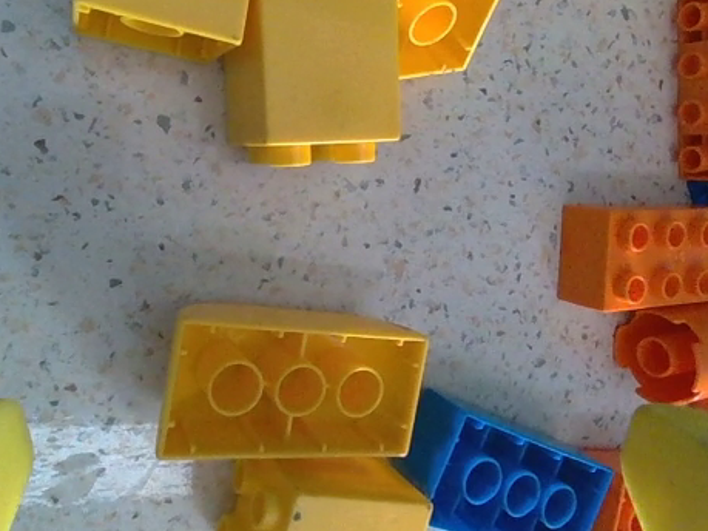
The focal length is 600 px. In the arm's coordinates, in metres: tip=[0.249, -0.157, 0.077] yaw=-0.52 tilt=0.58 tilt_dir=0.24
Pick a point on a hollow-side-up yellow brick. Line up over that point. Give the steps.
Hollow-side-up yellow brick: pixel (290, 383)
Going straight down, the gripper lands at: (236, 347)
Gap right in the image ~ 0.013 m
Gap up in the image ~ -0.011 m
Image right, in the arm's axes = (cos(yaw), sin(yaw)) = (cos(-0.52), sin(-0.52)) = (0.868, -0.497)
Image up, in the arm's axes = (-sin(yaw), cos(yaw)) = (0.497, 0.868)
Move = gap right * image right + gap up * image up = 0.013 * (0.868, -0.497) + (-0.011) * (0.497, 0.868) = (0.006, -0.016) m
Target = tip + move = (0.249, -0.157) + (0.006, -0.016) = (0.255, -0.173) m
Length of the move = sqrt(0.006**2 + (-0.016)**2) = 0.017 m
Already lined up (within 0.02 m)? 0.017 < 0.02, so yes
